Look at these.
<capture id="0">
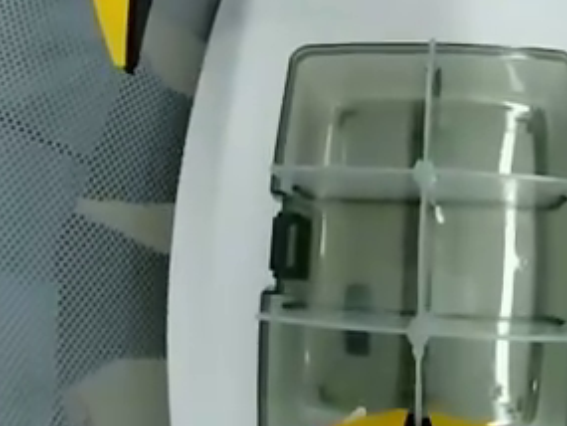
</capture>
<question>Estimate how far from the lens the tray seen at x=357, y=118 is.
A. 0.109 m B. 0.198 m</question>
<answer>B. 0.198 m</answer>
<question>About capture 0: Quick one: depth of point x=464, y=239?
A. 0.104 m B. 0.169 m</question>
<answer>B. 0.169 m</answer>
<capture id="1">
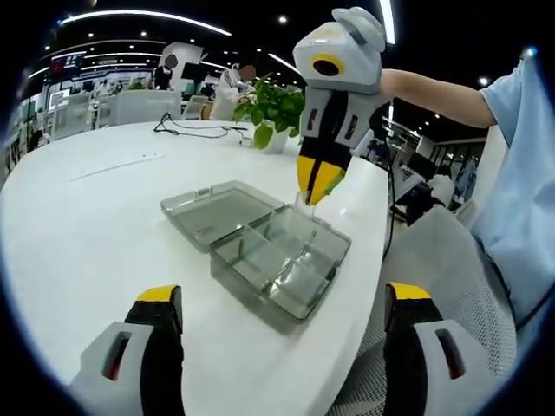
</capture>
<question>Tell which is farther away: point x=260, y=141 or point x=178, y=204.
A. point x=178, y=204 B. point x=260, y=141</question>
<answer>B. point x=260, y=141</answer>
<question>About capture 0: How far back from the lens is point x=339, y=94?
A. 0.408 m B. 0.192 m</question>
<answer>B. 0.192 m</answer>
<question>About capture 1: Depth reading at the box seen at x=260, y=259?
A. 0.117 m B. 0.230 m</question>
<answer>B. 0.230 m</answer>
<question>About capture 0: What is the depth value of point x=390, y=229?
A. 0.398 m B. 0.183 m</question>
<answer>B. 0.183 m</answer>
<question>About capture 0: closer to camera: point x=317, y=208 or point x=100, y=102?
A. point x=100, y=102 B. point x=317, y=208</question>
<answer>B. point x=317, y=208</answer>
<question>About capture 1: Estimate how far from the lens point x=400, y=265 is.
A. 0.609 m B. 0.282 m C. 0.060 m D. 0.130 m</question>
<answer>B. 0.282 m</answer>
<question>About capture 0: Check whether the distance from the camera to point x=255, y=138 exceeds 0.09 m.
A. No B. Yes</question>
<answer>B. Yes</answer>
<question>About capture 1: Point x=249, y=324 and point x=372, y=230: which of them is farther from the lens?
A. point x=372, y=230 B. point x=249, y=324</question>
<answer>A. point x=372, y=230</answer>
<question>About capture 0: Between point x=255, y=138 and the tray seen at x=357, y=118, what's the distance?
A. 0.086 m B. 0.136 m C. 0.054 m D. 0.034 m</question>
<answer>C. 0.054 m</answer>
